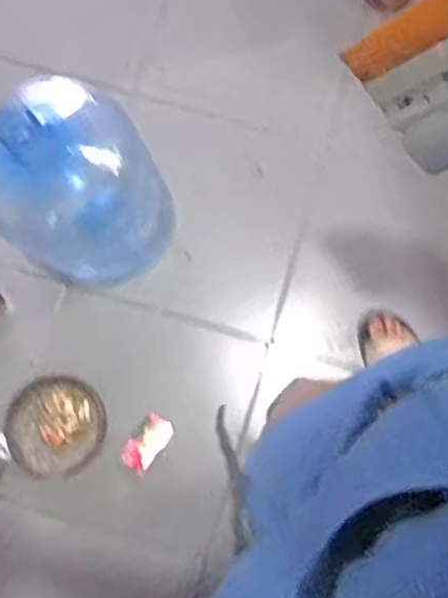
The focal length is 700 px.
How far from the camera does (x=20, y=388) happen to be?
4.317 ft

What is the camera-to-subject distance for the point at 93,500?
129.0cm

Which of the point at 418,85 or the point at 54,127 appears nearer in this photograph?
the point at 418,85

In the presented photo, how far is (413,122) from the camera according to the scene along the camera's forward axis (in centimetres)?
52.9

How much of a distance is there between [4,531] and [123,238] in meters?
0.563

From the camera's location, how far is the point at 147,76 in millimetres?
1388

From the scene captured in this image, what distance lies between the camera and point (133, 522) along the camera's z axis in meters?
1.283

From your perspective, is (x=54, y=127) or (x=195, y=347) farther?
(x=195, y=347)

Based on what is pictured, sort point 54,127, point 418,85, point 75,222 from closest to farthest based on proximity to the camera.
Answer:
point 418,85
point 54,127
point 75,222

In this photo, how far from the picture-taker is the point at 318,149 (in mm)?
1332

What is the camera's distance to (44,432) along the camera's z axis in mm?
1290

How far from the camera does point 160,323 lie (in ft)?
4.383

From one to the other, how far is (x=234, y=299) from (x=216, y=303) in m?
0.037

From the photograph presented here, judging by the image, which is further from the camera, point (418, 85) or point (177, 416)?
point (177, 416)

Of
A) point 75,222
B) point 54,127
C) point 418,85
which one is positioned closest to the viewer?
point 418,85

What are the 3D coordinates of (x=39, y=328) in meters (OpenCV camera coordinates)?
(-0.338, 0.053, 1.317)

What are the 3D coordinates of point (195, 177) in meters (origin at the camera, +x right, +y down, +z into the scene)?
(-0.054, -0.233, 1.334)

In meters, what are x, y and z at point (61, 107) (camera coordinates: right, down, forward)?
(-0.226, -0.267, 0.977)

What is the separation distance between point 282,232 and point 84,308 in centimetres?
39.9

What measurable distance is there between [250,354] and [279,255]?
0.198m

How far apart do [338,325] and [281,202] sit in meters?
0.261

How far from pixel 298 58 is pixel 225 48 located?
15.3 centimetres

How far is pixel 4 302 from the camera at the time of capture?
133.3cm
